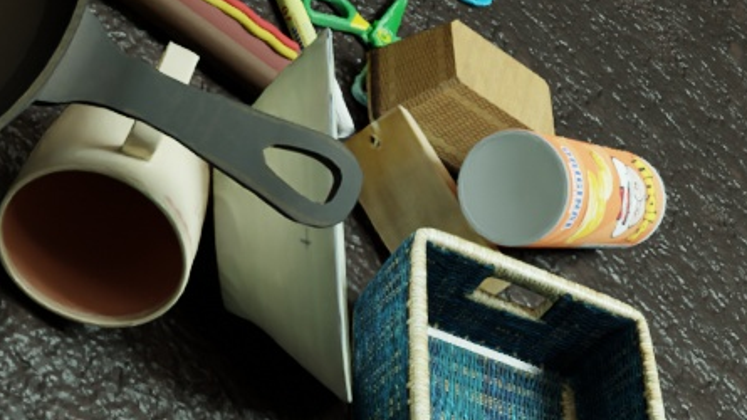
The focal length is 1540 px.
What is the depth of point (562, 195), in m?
0.87
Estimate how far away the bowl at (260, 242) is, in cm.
73.2
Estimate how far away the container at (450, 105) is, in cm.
93.0
